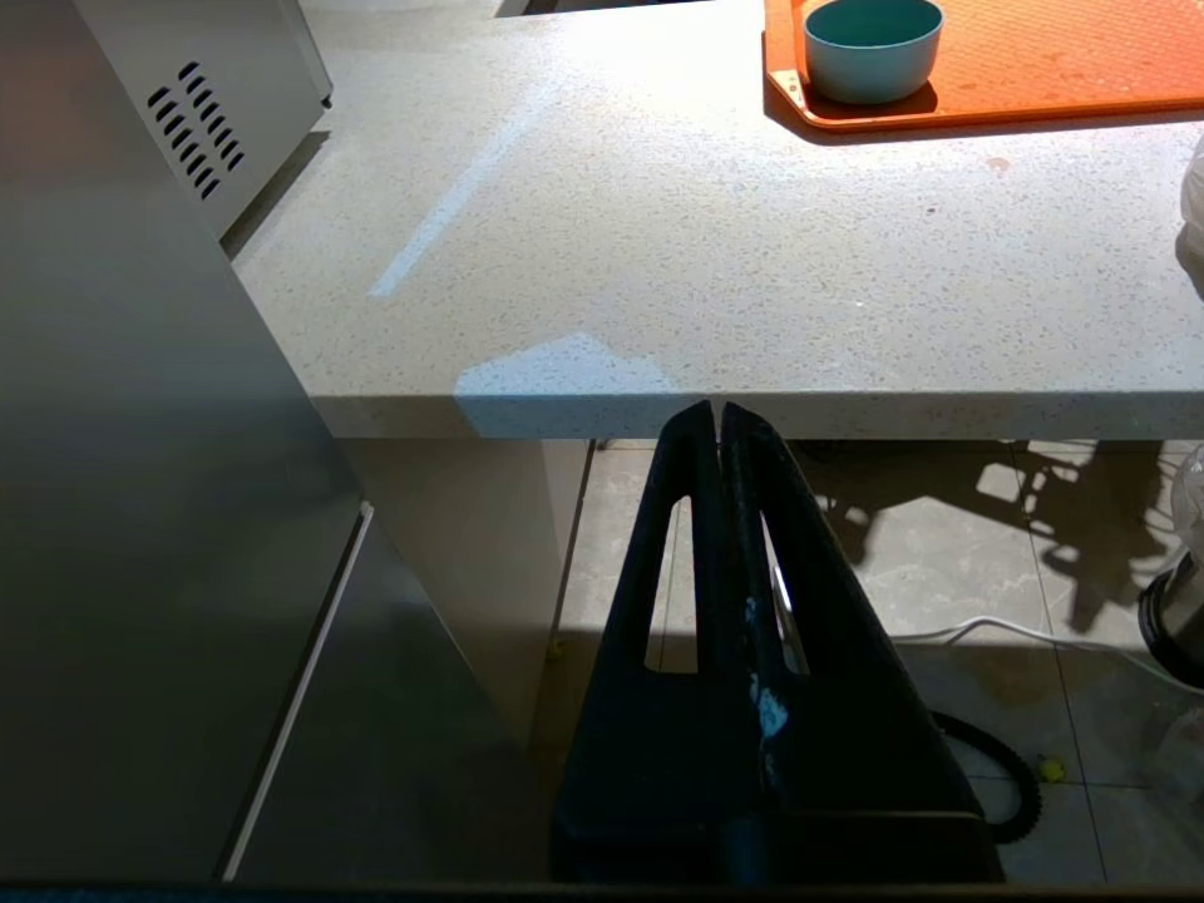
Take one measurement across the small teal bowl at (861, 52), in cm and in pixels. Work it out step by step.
Physical size: about 9.9 cm
Edges: (807, 52), (936, 52)
Size in pixels = 936 - 807 = 129 px
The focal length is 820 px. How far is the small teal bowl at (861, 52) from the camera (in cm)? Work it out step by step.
Depth = focal length * physical size / size in pixels = 820 * 9.9 / 129 = 62.9 cm
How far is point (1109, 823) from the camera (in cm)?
101.4
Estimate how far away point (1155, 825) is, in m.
1.004
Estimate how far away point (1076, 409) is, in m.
0.447
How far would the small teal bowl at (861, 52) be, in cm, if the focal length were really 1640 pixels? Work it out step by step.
Depth = focal length * physical size / size in pixels = 1640 * 9.9 / 129 = 125.9 cm
